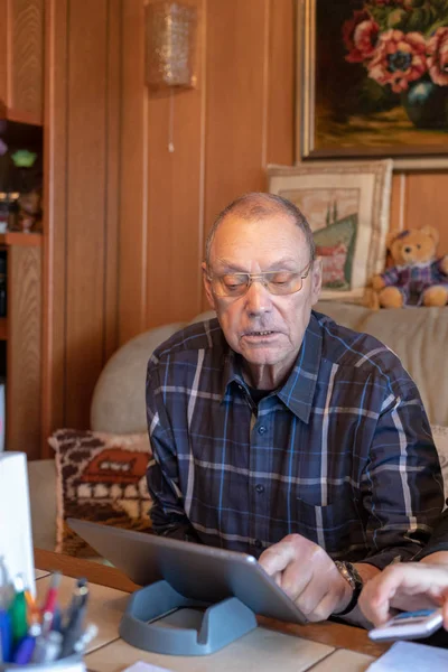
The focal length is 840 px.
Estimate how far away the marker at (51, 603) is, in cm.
69.1
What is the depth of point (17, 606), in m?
0.69
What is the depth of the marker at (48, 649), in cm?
67.4
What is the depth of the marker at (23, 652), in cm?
68.1
